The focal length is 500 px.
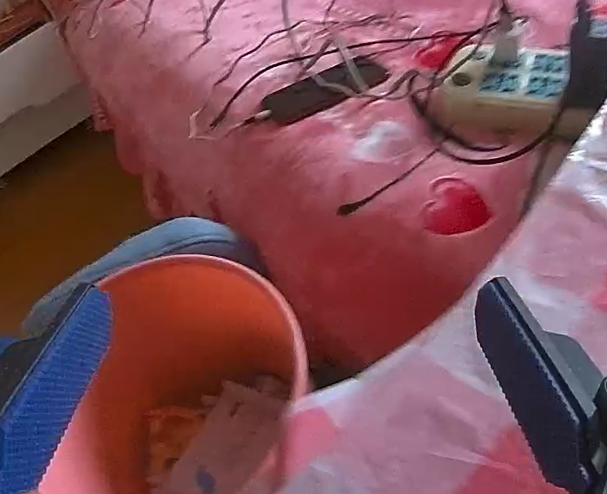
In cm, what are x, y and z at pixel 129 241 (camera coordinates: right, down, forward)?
(-15.7, -0.1, 43.7)

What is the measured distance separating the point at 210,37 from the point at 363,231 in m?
0.48

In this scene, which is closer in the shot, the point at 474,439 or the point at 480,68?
the point at 474,439

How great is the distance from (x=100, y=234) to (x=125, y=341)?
0.93 meters

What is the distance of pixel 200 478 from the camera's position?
382mm

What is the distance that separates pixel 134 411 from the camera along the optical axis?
423 millimetres

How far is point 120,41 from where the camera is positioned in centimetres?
86.9

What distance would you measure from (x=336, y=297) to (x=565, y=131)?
227 mm

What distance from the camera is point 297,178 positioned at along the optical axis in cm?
43.9

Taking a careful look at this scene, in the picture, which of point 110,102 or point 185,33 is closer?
point 185,33

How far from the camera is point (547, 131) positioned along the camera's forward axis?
37.0cm

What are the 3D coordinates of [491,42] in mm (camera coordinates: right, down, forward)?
(185, -191, 433)

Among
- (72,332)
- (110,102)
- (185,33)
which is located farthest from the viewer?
(110,102)

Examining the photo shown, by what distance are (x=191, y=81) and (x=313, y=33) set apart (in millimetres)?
175

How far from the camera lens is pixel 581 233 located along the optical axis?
20.2cm

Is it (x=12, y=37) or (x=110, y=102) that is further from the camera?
(x=12, y=37)

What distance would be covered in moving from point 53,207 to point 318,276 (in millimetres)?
1247

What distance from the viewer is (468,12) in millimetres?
557

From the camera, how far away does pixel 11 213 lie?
1.43m

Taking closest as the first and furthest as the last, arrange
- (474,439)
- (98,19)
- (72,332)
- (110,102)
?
(72,332) < (474,439) < (110,102) < (98,19)

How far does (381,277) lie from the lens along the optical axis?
1.155 ft

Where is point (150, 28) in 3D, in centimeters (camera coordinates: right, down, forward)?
(-28.3, -39.0, 82.2)

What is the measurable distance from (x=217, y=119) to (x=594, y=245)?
17.37 inches
